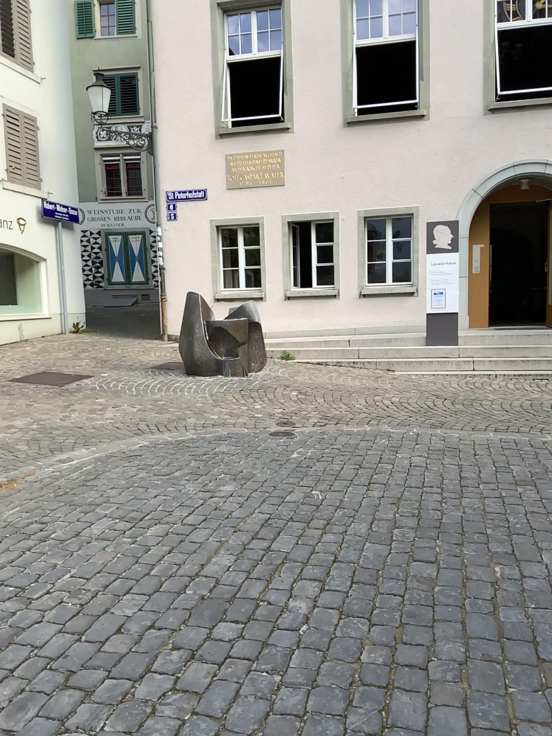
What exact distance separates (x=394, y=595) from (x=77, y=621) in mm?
1348

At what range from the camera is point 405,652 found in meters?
2.27

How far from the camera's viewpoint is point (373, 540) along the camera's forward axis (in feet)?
10.7

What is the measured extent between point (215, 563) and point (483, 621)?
1267 millimetres

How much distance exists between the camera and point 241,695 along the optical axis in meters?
2.05

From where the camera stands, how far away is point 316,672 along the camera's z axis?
2.16 metres

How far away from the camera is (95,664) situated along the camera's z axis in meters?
2.24

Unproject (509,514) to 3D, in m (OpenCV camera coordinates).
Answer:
(1.36, 0.88, 3.60)

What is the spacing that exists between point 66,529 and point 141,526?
0.42 metres

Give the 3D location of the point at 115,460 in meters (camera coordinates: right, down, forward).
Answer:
(-1.30, 0.75, 4.89)

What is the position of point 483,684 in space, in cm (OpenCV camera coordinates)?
(71, 109, 210)

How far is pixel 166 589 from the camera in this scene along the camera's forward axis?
9.11 ft

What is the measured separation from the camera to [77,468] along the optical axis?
4.65 m

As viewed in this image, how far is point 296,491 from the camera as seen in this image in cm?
413

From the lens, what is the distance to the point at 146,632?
2.43 metres

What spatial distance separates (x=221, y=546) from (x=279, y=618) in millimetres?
785
